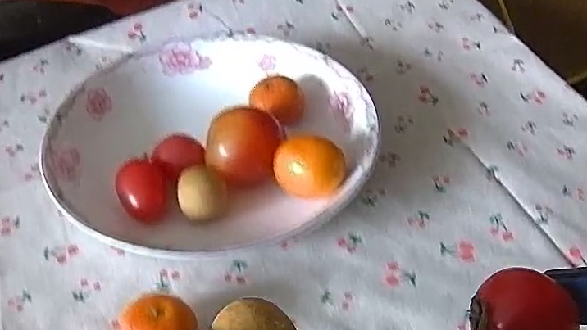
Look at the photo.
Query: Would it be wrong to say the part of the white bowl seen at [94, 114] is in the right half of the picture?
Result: Yes
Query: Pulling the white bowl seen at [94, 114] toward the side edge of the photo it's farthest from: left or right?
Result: Right
